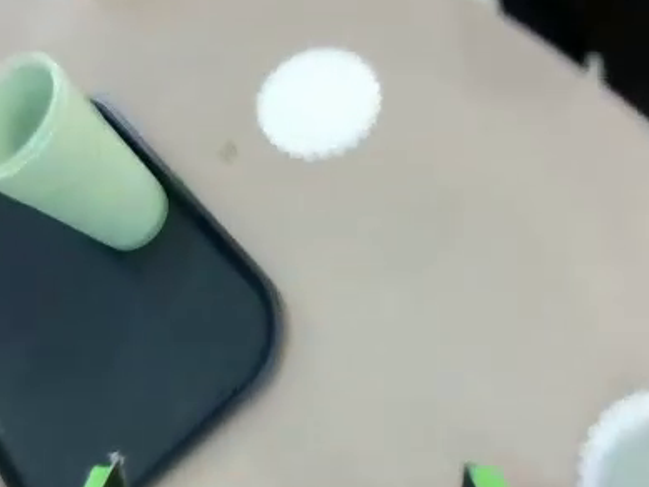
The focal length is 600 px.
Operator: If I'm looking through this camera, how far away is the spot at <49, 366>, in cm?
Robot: Approximately 43.9 cm.
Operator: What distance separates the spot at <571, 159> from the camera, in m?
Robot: Approximately 0.411 m.
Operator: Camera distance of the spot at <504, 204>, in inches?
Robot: Approximately 16.1 in.
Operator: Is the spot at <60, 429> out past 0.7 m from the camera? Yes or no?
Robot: No.
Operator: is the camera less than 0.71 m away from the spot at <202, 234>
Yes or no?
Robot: Yes.
